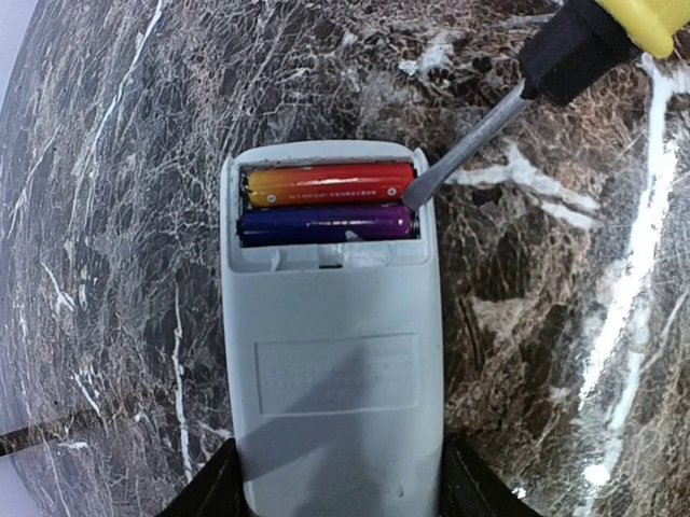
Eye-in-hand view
Which one's further back, the surface at column 40, row 282 or the surface at column 506, row 309?
The surface at column 40, row 282
Which one's further back, the surface at column 72, row 472 or the surface at column 307, row 122?
The surface at column 72, row 472
Which one's further back, the surface at column 584, row 181 or the surface at column 279, row 27?
The surface at column 279, row 27
How far from the camera would you say the surface at column 354, row 24 is (inches)?
4.3in
